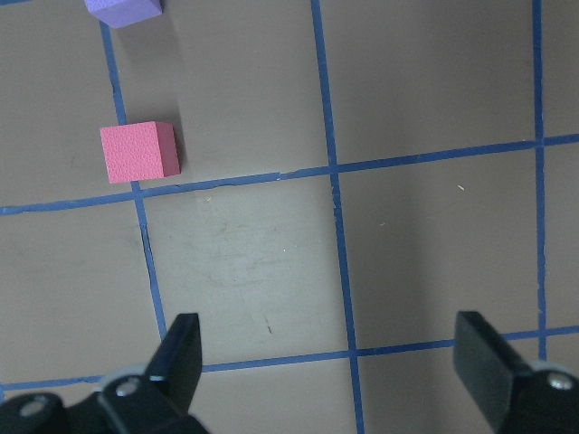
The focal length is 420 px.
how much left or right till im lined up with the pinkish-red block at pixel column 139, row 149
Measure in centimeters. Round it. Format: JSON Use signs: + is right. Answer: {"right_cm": -18}
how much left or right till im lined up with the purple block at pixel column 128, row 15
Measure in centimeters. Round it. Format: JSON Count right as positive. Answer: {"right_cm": -20}
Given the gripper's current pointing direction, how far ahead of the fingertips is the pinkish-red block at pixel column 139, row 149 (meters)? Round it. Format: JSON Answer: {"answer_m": 0.30}
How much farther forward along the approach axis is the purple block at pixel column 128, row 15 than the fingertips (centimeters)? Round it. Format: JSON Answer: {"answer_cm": 33}
